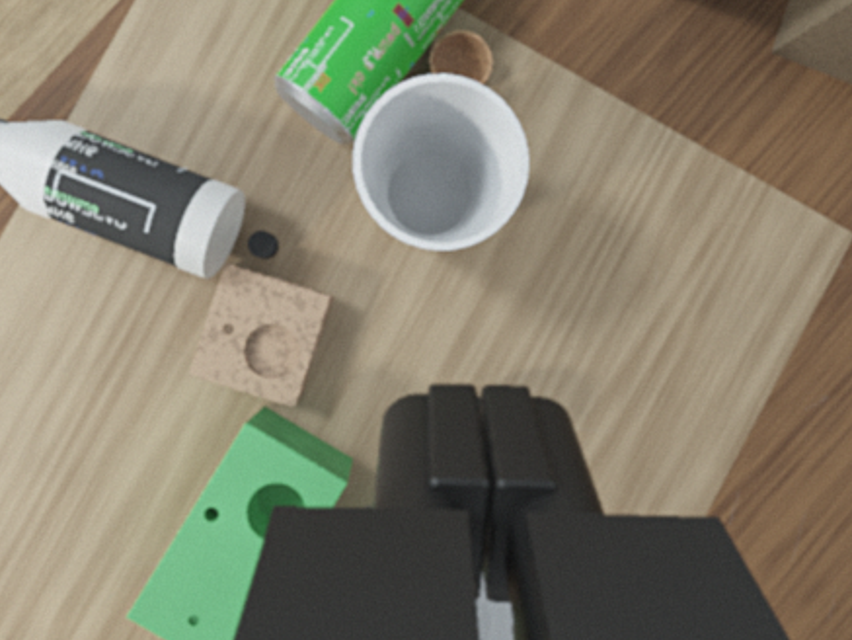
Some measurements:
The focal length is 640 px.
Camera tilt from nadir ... 4 degrees
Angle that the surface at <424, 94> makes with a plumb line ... 7 degrees
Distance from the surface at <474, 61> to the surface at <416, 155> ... 65 mm
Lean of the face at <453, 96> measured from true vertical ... 7 degrees
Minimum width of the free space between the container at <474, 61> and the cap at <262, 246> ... 127 mm
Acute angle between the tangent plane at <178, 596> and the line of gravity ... 90 degrees
